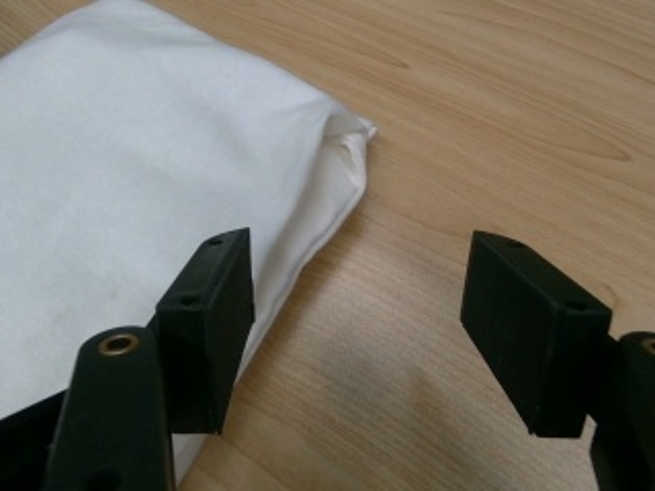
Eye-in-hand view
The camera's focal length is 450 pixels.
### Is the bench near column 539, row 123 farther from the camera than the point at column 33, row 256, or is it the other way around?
The bench near column 539, row 123.

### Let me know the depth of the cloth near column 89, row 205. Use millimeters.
130 mm.

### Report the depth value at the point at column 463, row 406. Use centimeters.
12.9 cm.

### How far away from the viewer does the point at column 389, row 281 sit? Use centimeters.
14.9 cm.

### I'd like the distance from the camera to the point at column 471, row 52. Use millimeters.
209 mm.

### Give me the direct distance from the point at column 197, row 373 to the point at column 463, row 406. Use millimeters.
87 mm.

